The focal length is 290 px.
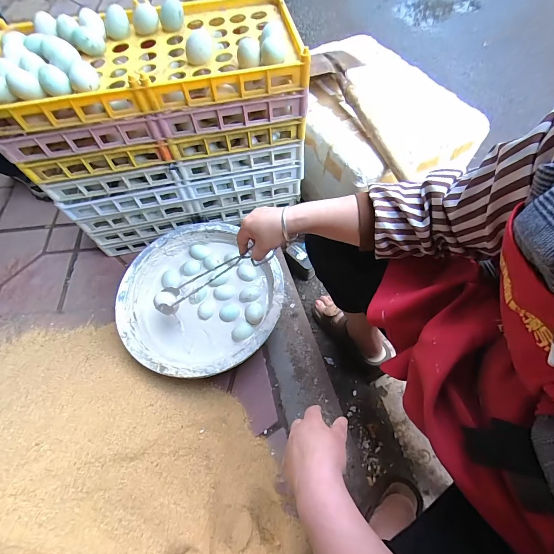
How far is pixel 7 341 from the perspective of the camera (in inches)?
30.56

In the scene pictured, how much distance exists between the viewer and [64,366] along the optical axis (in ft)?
2.193

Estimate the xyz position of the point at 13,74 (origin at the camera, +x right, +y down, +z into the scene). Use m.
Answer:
(-0.457, -0.352, 0.505)

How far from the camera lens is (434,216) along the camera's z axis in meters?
0.364

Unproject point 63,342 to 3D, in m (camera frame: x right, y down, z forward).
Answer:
(-0.549, 0.170, 0.749)

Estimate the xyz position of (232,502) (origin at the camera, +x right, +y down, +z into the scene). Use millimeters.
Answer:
(-85, 434, 560)

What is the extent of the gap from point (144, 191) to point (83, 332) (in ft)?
1.351

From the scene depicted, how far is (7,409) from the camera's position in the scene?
0.566m

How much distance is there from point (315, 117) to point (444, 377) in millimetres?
729

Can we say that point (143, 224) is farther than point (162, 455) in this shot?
Yes

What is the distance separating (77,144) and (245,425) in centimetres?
67.7

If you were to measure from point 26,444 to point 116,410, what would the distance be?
0.140 m

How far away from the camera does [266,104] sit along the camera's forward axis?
57.3 cm

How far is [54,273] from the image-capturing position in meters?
0.869

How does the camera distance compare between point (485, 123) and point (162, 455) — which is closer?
point (162, 455)

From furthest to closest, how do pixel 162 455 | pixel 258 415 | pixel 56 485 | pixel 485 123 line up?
pixel 485 123 > pixel 258 415 > pixel 162 455 > pixel 56 485

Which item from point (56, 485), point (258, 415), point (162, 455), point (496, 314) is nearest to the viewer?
point (496, 314)

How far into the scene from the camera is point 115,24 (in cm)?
61.2

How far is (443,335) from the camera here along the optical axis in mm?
341

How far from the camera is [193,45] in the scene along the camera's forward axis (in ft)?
1.775

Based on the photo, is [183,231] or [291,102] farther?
[183,231]

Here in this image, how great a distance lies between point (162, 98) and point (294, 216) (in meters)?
0.349

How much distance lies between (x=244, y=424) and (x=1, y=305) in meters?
0.780
